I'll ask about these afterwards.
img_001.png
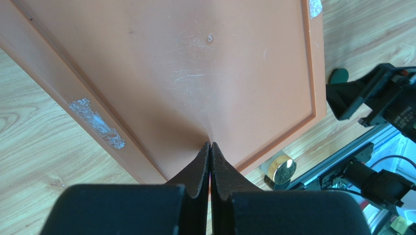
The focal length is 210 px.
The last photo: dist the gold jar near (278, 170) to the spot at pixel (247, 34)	12 in
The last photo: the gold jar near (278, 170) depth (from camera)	15 in
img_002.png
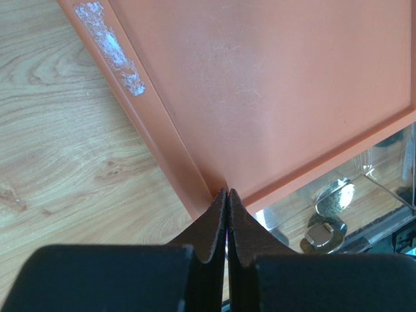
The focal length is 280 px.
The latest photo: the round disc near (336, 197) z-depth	13 in
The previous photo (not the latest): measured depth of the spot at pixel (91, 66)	4 in
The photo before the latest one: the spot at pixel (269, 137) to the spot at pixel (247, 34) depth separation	2 in
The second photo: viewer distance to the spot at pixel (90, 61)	9 in
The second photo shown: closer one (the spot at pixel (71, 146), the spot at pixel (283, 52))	the spot at pixel (283, 52)
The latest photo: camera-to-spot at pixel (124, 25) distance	4 in
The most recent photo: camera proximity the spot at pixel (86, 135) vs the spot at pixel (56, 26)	the spot at pixel (56, 26)
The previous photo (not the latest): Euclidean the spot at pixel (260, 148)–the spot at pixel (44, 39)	6 in
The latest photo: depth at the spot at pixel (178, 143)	5 in
